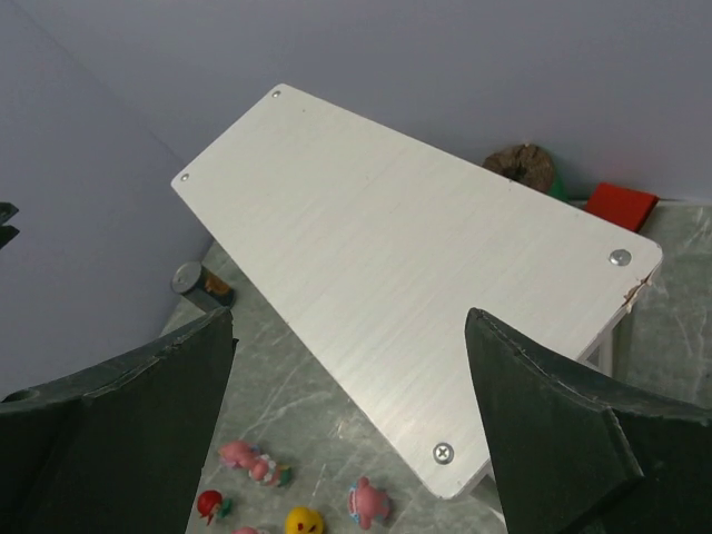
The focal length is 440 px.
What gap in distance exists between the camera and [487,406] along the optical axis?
121 mm

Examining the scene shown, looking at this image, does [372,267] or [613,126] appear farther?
[613,126]

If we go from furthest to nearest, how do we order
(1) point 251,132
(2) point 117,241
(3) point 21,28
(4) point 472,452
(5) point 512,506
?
(2) point 117,241
(3) point 21,28
(1) point 251,132
(4) point 472,452
(5) point 512,506

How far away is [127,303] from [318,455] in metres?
0.55

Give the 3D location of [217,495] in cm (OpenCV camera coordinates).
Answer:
(-21.8, 34.3, 64.4)

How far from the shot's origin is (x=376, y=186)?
39.4 cm

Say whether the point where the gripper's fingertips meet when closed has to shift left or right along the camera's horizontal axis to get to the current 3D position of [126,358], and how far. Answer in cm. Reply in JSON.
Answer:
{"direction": "left", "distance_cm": 4.8}

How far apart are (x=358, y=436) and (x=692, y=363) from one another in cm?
44.1

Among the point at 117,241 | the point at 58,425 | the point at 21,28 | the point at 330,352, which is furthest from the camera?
the point at 117,241

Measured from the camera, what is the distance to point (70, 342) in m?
0.83

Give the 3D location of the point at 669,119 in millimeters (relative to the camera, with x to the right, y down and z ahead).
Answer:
(373, -177, 530)

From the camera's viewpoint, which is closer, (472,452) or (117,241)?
(472,452)

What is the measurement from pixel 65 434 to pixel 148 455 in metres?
0.03

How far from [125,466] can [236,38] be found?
70.0 centimetres

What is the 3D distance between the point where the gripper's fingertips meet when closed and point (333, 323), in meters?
0.18

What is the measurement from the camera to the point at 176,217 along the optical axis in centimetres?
100.3

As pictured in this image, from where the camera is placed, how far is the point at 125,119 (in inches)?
35.02

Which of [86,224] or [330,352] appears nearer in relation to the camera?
[330,352]

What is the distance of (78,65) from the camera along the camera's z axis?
810 mm

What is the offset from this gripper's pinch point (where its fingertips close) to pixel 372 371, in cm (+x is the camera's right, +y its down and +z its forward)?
(1.1, 5.3, 14.6)

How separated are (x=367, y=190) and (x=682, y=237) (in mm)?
488

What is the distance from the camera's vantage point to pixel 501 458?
0.359 feet

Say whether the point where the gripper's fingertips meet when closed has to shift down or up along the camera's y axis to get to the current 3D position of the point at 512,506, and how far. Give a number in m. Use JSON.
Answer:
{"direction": "down", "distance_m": 0.038}

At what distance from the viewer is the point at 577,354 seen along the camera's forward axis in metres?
0.25

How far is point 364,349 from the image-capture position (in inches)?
12.05

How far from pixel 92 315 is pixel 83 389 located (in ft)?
3.04

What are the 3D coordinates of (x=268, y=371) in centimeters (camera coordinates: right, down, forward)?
(-16.9, 18.9, 77.5)
